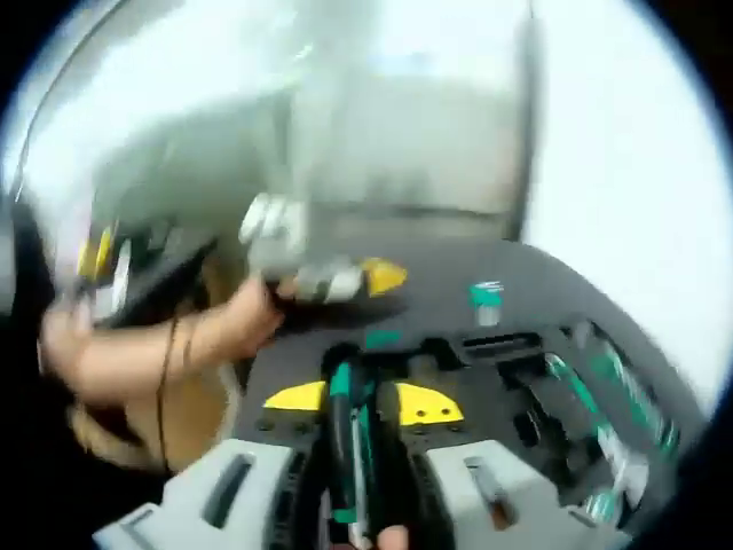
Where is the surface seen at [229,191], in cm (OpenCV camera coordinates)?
(-42.8, -26.2, 65.3)

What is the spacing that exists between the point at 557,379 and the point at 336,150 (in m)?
0.694

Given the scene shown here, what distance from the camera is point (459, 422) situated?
68mm

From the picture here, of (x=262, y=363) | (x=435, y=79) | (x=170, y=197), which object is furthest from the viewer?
(x=170, y=197)

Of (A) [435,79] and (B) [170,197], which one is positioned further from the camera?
(B) [170,197]

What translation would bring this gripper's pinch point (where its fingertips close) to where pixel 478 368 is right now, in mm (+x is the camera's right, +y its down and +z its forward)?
(88, 27, 57)

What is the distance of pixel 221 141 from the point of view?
57.9cm

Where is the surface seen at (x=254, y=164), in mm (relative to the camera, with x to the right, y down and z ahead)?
(-330, -331, 623)

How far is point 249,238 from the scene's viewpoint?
24.2cm

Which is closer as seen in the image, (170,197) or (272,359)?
(272,359)

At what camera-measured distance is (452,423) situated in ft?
0.224

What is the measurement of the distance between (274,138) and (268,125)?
0.047m

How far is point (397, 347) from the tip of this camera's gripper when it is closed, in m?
0.092

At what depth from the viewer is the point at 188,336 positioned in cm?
23.4

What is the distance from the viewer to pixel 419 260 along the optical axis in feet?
1.694

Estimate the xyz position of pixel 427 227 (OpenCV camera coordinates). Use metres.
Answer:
(0.198, -0.146, 0.729)

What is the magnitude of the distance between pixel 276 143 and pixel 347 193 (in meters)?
0.264

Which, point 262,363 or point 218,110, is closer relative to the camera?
point 262,363

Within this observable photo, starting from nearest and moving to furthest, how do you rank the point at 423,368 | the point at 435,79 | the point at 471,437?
the point at 471,437 < the point at 423,368 < the point at 435,79

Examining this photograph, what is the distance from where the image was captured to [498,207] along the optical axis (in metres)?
0.702

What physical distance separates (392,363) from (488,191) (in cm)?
69.4

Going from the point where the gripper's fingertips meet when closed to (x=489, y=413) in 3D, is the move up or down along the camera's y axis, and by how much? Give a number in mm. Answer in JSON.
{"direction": "down", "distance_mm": 48}

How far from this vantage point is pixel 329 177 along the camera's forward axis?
654mm

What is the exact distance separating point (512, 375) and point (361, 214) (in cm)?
61.2

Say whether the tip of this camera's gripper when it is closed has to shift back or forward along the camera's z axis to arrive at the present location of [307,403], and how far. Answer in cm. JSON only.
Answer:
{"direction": "back", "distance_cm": 4.6}

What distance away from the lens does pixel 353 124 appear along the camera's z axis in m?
0.584

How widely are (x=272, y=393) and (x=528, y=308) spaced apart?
1.233 ft
